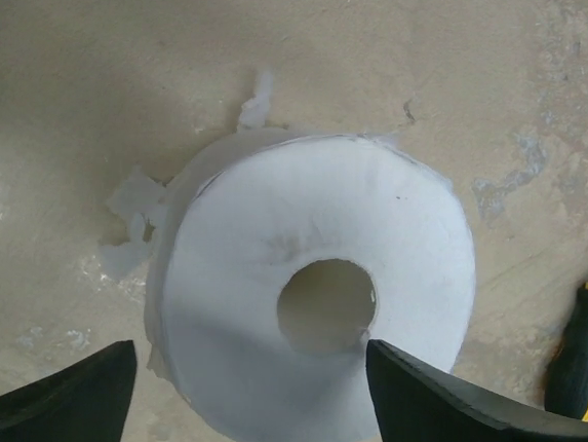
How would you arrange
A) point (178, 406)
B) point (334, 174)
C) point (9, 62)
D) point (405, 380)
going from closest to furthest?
point (405, 380), point (334, 174), point (9, 62), point (178, 406)

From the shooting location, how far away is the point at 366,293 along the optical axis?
155mm

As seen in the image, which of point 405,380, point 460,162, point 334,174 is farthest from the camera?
point 460,162

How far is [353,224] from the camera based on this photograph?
145mm

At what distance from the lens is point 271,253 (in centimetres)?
13.9

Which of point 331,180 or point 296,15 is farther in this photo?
point 296,15

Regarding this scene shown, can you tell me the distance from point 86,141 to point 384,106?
15.7cm

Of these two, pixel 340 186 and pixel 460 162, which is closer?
pixel 340 186

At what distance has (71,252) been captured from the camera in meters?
0.216

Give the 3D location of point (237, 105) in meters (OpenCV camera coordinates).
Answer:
(-0.029, -0.059, 0.226)

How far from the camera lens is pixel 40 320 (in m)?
0.218

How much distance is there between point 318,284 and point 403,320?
3.3cm

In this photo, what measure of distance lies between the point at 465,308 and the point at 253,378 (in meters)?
0.081

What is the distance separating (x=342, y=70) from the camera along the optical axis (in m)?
0.239

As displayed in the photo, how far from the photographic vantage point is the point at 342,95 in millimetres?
242

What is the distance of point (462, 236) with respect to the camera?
0.524ft

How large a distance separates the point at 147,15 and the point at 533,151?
23.5cm

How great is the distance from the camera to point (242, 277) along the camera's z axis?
0.452 ft

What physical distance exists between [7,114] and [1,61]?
23 mm

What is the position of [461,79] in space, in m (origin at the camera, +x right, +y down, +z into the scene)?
(0.093, -0.079, 0.261)

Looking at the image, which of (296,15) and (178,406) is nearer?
(296,15)

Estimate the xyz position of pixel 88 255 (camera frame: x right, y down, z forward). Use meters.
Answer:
(-0.105, 0.018, 0.219)

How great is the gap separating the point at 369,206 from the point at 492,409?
0.075m
